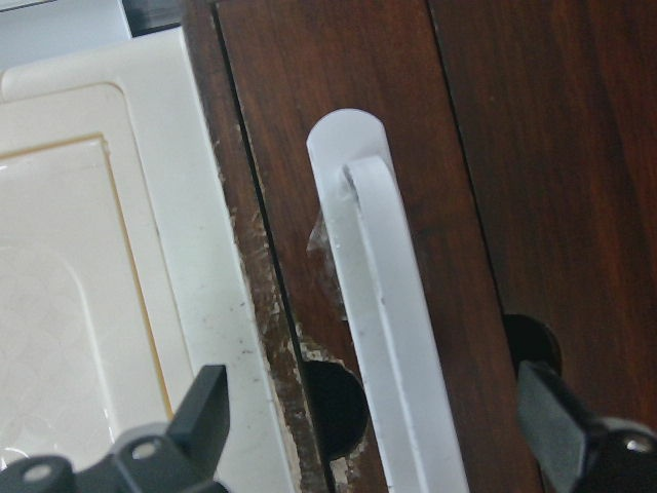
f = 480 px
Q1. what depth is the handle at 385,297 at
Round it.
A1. Maybe 6 in.

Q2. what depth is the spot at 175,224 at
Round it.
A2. Maybe 7 in.

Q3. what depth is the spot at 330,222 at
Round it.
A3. Maybe 7 in.

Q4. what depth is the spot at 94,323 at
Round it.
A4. Maybe 7 in.

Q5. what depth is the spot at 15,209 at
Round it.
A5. Maybe 7 in.

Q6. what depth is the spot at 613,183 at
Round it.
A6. Maybe 7 in.

